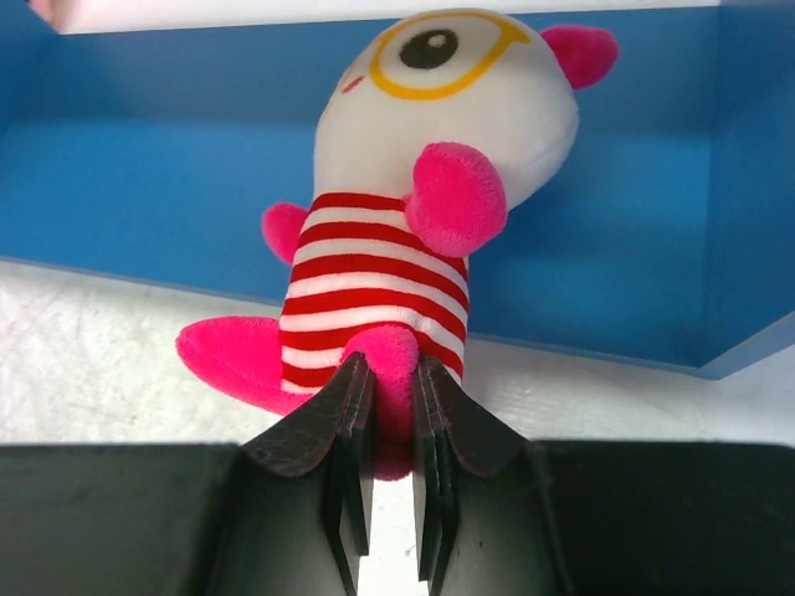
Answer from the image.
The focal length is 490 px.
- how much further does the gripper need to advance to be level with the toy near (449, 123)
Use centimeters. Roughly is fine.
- 7 cm
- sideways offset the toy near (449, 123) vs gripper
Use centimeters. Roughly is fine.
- right: 2 cm
